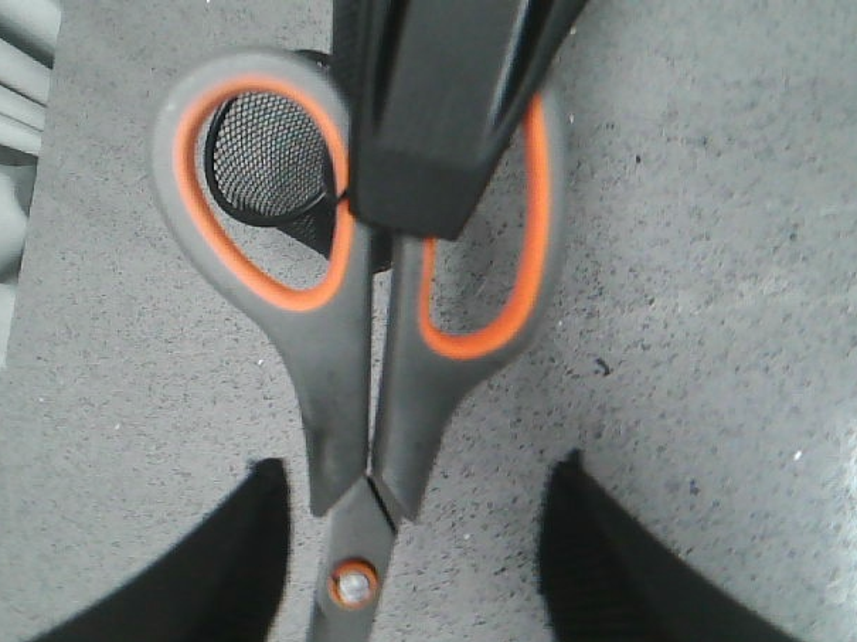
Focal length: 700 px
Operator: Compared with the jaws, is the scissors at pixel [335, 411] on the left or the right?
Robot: left
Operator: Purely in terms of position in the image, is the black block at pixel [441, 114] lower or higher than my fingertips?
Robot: higher
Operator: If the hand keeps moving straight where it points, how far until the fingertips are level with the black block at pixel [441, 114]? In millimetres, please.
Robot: about 19 mm
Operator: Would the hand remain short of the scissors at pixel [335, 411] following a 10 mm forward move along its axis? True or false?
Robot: true
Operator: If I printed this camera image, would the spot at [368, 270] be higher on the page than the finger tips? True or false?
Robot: true
